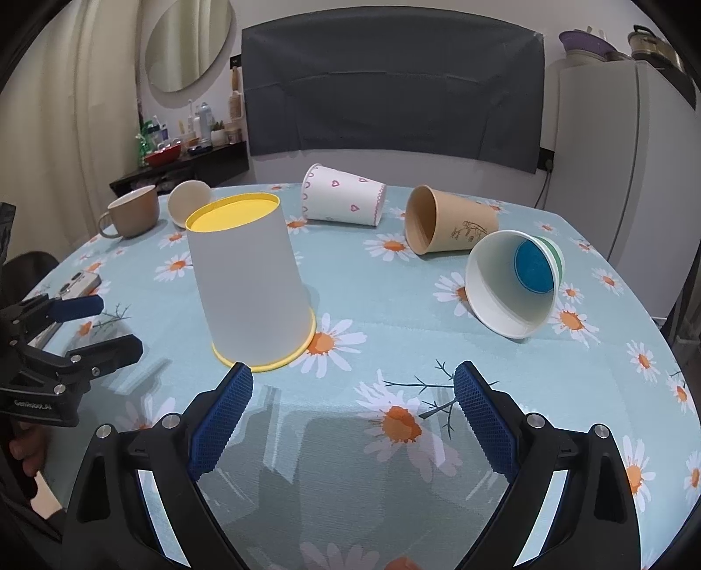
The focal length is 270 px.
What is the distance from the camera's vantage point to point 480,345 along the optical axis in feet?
0.55

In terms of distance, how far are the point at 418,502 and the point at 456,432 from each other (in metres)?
0.04

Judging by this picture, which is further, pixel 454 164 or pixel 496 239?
pixel 454 164

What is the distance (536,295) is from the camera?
20.5 cm

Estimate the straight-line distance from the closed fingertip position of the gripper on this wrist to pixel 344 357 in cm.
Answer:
3.5

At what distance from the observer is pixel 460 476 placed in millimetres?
100

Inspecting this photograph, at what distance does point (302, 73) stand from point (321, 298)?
3.224 ft

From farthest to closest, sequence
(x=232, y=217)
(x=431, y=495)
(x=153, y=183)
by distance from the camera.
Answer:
(x=153, y=183) → (x=232, y=217) → (x=431, y=495)

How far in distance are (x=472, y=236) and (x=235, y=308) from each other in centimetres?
22.0

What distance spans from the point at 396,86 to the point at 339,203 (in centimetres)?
76.1

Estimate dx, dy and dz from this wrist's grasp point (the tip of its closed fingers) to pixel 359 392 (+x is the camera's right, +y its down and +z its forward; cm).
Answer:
(0.4, 2.0, 1.4)

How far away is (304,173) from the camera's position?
0.99 m

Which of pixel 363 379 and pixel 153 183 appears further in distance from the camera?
pixel 153 183

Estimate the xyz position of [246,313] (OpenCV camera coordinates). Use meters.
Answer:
(-0.054, 0.011, 0.135)

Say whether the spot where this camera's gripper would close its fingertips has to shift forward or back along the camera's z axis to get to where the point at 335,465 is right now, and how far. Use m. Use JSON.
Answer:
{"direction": "back", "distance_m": 0.020}

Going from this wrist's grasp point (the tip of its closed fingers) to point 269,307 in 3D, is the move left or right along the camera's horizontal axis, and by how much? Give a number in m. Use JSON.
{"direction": "left", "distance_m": 0.044}

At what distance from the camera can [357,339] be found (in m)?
0.18

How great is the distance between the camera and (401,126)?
80.5 cm

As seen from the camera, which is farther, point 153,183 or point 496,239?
point 153,183

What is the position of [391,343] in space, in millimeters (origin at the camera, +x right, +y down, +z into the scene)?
(27, 33, 173)

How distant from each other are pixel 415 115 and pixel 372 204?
73.2 cm

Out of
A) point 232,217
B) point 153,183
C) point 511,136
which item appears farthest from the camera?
point 153,183

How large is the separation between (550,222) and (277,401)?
1.653 feet

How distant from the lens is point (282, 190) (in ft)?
1.54

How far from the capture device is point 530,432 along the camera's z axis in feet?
0.19

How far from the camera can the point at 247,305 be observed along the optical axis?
5.21 inches

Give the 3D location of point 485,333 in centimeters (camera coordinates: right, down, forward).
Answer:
(9.8, 3.0, 17.7)
